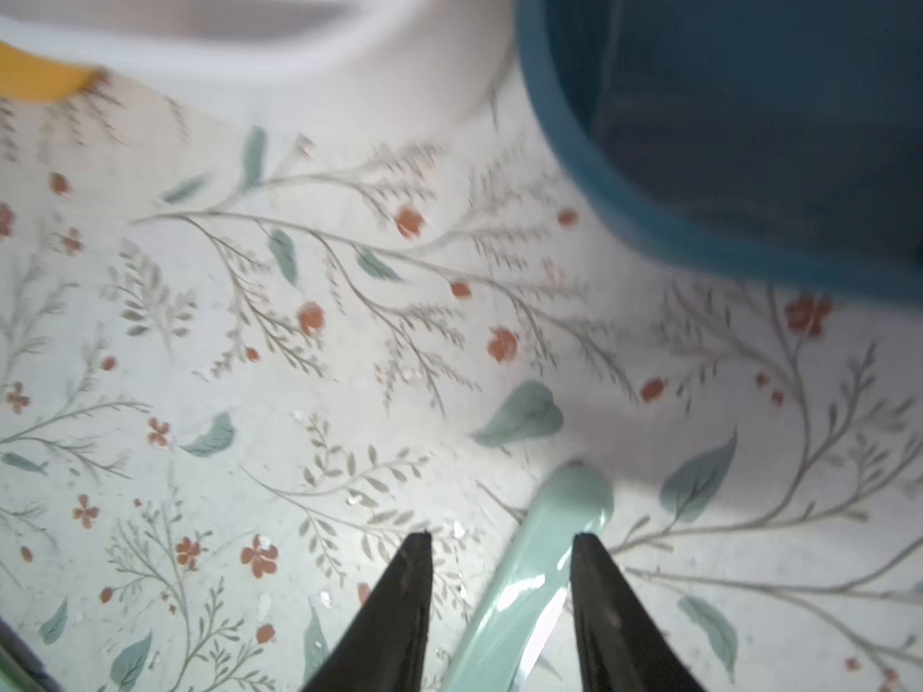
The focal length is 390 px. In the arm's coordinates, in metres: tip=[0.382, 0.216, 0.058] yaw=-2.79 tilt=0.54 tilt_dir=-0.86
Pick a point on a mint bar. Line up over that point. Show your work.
Mint bar: at (531, 569)
Where the gripper would land: (528, 495)
Error right in the picture: about 0.002 m
Error up in the picture: about -0.024 m
Picture right, in the arm's axes = (cos(yaw), sin(yaw)) = (cos(-2.79), sin(-2.79)) = (-0.939, -0.344)
Picture up, in the arm's axes = (-sin(yaw), cos(yaw)) = (0.344, -0.939)
Move = error right * picture right + error up * picture up = 0.002 * (-0.939, -0.344) + (-0.024) * (0.344, -0.939) = (-0.010, 0.022) m
Target = tip + move = (0.382, 0.216) + (-0.010, 0.022) = (0.372, 0.238) m
Distance to move = sqrt((-0.010)^2 + 0.022^2) = 0.024 m
Lined up before the move (within 0.02 m)? 0.024 >= 0.02, so no
